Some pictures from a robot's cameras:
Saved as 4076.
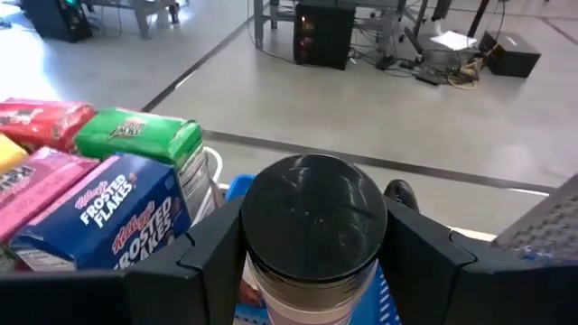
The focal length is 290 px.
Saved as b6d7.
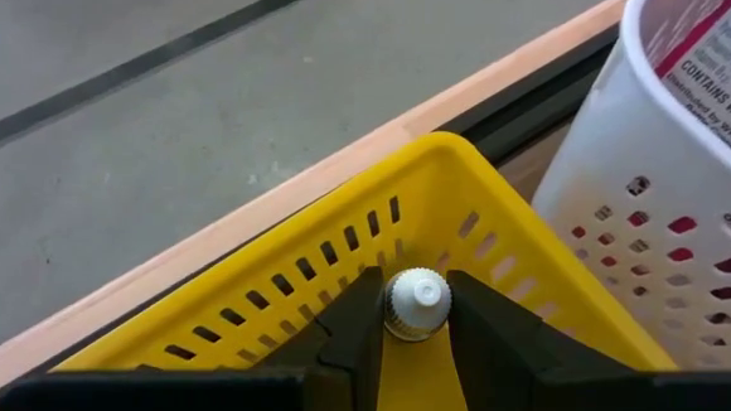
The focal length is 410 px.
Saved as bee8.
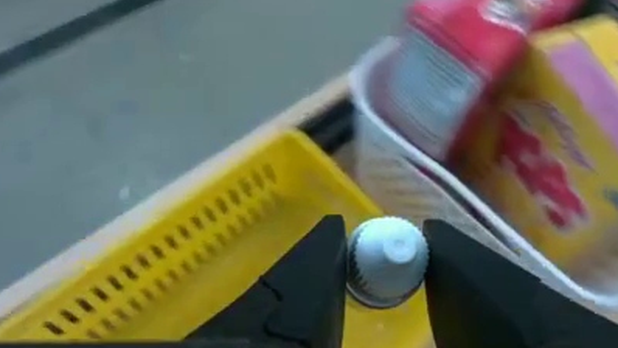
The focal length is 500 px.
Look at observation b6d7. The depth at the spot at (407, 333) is 0.10 meters.
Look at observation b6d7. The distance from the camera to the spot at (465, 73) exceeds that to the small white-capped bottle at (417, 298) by 1.14 meters.
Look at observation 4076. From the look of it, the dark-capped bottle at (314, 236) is 0.08 meters from the camera.
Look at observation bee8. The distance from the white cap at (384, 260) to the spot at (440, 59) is 0.12 meters.
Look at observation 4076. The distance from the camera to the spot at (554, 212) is 0.15 meters.
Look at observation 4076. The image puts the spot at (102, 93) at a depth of 2.11 meters.
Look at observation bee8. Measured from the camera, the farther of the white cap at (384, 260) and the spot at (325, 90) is the spot at (325, 90).
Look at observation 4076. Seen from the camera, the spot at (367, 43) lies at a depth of 2.79 meters.
